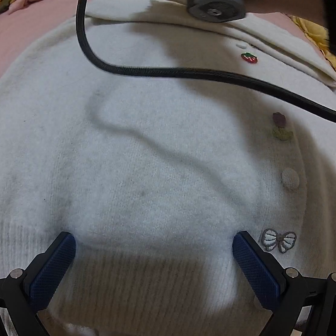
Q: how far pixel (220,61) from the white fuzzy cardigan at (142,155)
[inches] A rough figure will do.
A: 5 inches
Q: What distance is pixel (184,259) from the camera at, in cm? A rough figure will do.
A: 10 centimeters
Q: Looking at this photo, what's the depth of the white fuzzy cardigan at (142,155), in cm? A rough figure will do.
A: 12 centimeters
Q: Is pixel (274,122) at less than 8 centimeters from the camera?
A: no
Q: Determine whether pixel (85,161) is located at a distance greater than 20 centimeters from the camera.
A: no
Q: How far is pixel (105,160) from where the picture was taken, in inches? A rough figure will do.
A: 4 inches
